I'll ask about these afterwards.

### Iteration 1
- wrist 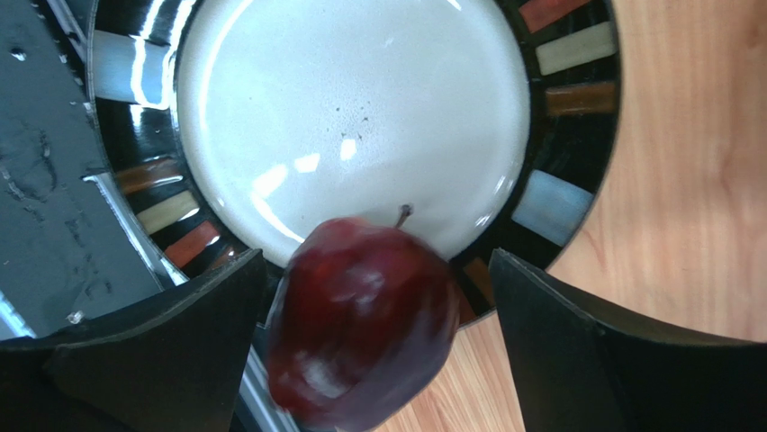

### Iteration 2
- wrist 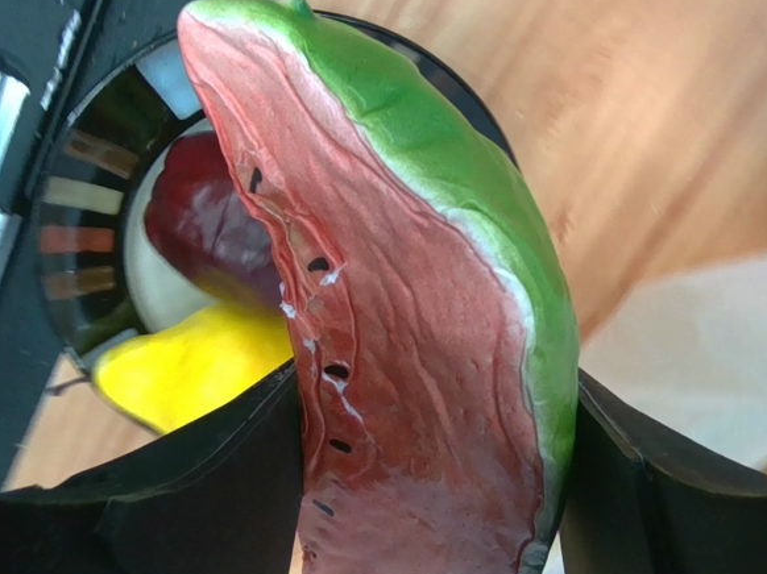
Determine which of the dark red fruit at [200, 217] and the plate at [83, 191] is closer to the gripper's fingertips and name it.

the dark red fruit

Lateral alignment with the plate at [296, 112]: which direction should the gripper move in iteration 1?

left

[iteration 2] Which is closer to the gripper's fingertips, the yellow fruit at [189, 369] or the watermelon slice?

the watermelon slice

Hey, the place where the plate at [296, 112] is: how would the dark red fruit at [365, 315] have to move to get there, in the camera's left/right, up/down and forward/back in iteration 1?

left by 0.034 m, up by 0.081 m and forward by 0.048 m

